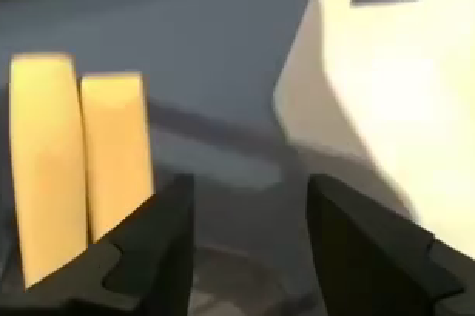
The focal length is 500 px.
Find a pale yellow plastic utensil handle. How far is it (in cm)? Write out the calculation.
Location: (47, 116)
Endpoints: (13, 171), (84, 166)
Size in pixels = √((84 - 13)² + (171 - 166)²) = 71 px
Actual size ≈ 1.9 cm
Depth = focal length × actual size / size in pixels = 500 × 1.9 / 71 = 13.4 cm
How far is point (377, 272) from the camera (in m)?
0.072
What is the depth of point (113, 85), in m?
0.145
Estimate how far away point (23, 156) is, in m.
0.132
